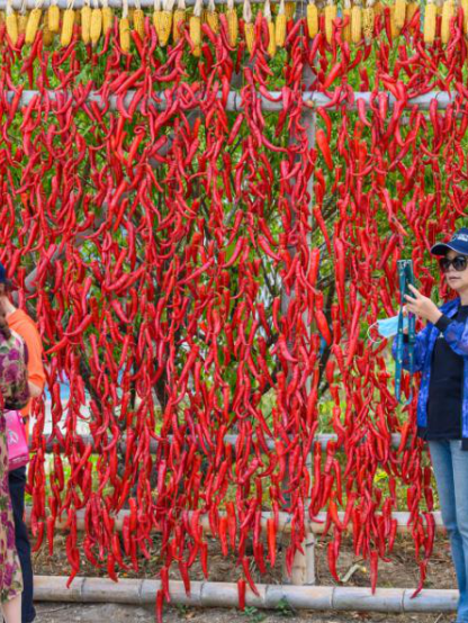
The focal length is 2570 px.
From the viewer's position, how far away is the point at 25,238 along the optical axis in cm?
1063

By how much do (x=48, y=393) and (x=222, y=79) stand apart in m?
1.74

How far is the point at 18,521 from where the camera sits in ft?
32.2

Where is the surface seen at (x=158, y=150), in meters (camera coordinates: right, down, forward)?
(-0.30, -0.65, 10.30)

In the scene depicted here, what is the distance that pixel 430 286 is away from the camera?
10.2 m

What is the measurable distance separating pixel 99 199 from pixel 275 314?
89 cm

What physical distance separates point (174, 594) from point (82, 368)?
1159 mm

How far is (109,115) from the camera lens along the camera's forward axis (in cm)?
1055

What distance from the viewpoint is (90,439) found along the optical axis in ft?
34.9

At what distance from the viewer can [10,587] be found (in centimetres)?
923

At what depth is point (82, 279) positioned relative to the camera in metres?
10.6

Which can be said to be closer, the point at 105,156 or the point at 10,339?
the point at 10,339

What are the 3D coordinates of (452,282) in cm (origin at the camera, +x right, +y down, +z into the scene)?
(83, -11, 970)

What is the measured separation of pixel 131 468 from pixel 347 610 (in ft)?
3.50

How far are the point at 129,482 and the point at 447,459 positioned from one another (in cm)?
137

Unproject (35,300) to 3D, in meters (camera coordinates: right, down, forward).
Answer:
(-0.87, -0.05, 11.27)

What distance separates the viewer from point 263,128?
10.4 meters

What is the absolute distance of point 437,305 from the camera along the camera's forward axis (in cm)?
1068

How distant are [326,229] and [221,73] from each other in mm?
835
